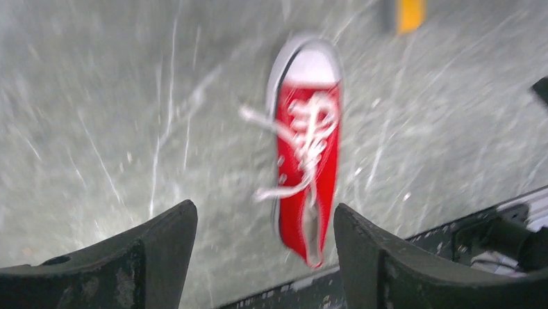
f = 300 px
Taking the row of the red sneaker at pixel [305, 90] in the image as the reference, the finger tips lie below it.
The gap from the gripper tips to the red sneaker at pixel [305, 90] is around 194 millimeters.
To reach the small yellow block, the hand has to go right.
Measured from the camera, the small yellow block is 369 millimeters away.
